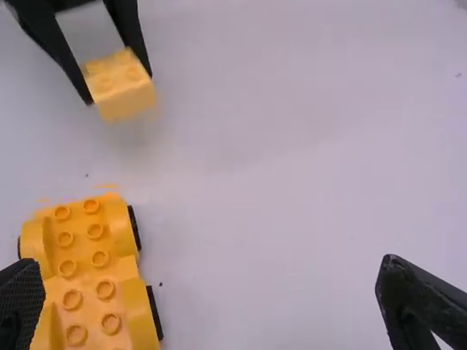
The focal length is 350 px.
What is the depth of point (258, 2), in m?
0.391
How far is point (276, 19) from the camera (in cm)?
37.1
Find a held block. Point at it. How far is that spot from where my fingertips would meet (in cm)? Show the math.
Where the fingertips would meet: at (208, 277), depth ~ 9.5 cm
Held block: at (119, 86), depth ~ 18.5 cm
Ahead = object depth - fingertip depth = 18.5 - 9.5 = 9.0 cm
Right of the fingertips ~ -4.7 cm
Down from the fingertips ~ -6.9 cm
Distance = sqrt(ahead**2 + right**2 + down**2) = sqrt(9.0**2 + (-4.7)**2 + (-6.9)**2) = 12.3 cm
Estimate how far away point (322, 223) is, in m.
0.226
